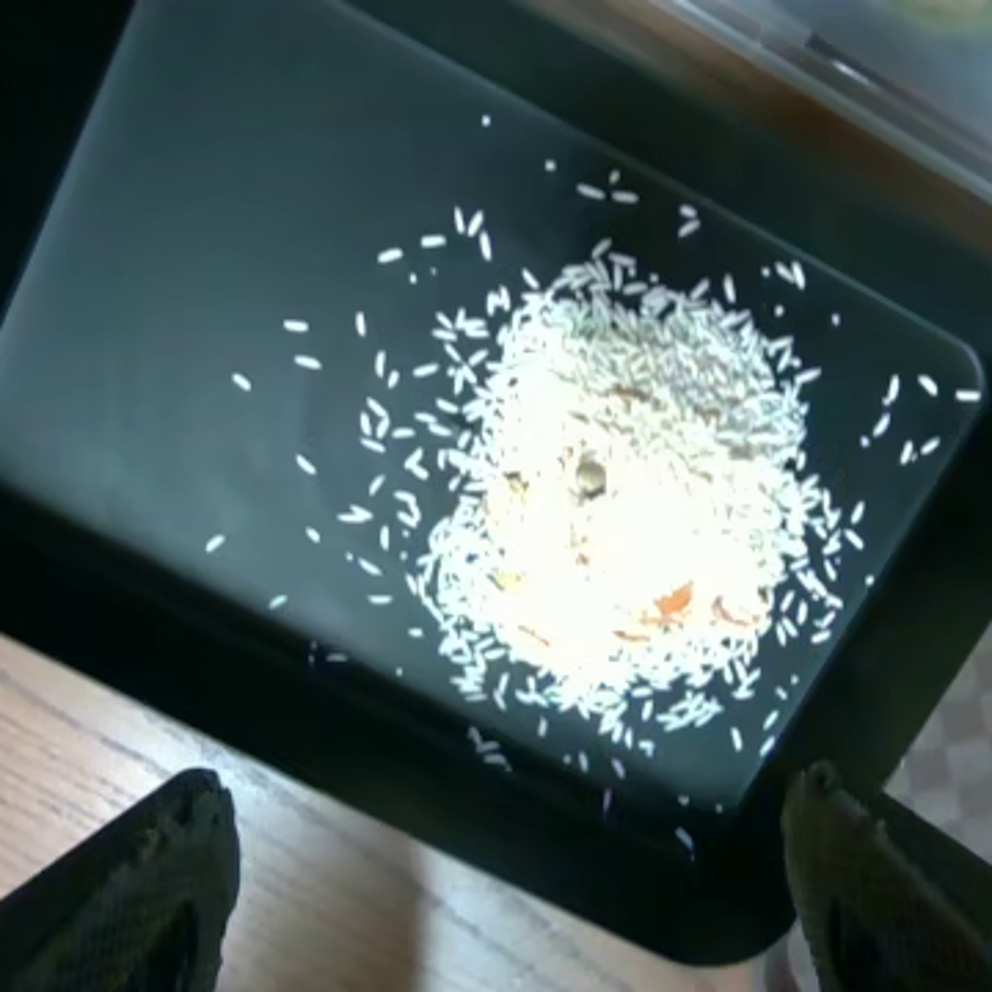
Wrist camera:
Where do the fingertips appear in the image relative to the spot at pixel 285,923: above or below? Above.
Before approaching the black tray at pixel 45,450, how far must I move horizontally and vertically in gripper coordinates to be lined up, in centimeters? Left by 12.8 centimeters, down by 2.6 centimeters.
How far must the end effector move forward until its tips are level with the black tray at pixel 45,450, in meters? 0.160 meters.
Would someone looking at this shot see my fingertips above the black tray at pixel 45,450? No.
